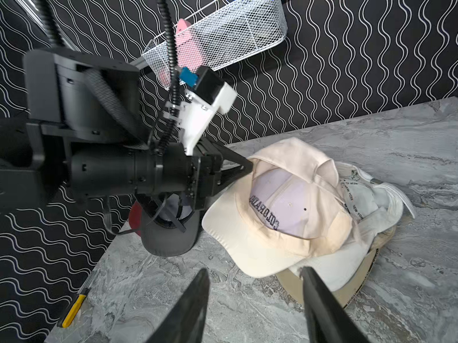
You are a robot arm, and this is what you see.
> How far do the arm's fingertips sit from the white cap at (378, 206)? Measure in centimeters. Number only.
37.1
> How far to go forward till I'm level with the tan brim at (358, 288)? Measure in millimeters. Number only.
152
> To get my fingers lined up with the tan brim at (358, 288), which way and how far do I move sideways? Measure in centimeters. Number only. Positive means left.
-17.4
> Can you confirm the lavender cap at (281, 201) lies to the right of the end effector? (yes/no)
yes
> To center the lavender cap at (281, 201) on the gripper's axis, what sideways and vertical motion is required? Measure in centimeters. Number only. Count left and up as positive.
(-4.1, -11.9)
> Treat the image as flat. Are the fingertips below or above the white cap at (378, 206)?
below
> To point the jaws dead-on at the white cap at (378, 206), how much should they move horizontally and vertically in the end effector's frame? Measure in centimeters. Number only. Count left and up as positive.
(-23.6, -14.3)
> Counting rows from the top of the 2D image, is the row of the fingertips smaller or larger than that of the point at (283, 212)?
larger
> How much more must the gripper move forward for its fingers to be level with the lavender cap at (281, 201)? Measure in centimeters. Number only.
22.8
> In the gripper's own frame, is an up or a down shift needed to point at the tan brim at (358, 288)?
down
